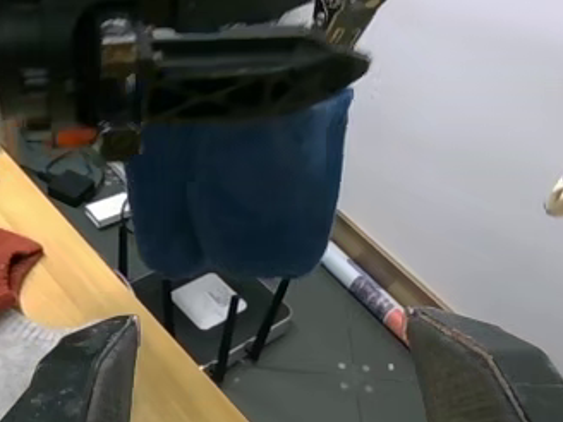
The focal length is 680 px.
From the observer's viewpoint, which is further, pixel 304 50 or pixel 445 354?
pixel 304 50

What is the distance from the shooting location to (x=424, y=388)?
0.101 m

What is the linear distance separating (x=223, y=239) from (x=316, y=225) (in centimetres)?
4.2

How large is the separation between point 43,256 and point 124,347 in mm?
349

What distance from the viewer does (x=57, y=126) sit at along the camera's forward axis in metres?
0.197

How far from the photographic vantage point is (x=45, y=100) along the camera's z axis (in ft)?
0.624

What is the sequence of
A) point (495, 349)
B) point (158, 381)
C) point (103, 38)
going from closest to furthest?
point (495, 349), point (103, 38), point (158, 381)

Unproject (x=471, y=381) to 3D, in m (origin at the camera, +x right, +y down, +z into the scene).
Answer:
(0.023, 0.021, 0.081)

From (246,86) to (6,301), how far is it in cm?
23.3

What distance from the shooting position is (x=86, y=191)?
4.507ft

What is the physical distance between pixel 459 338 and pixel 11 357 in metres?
0.312

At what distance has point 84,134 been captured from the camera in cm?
20.1

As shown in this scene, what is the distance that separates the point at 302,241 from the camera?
308 mm

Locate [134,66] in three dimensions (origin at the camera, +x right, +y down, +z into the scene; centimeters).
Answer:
(-4.1, -4.0, 18.5)

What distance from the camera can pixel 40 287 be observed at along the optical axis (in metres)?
0.394

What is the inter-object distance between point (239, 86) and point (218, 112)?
10 millimetres

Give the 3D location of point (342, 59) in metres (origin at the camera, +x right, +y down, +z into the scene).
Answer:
(0.019, -0.049, 0.222)

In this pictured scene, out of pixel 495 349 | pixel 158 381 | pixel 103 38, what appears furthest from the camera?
pixel 158 381

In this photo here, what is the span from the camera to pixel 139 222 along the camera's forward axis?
0.308 metres

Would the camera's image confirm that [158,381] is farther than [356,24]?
Yes

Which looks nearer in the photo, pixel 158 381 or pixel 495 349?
pixel 495 349

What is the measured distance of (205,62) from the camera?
0.197 metres

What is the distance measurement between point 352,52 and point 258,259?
12.0 cm
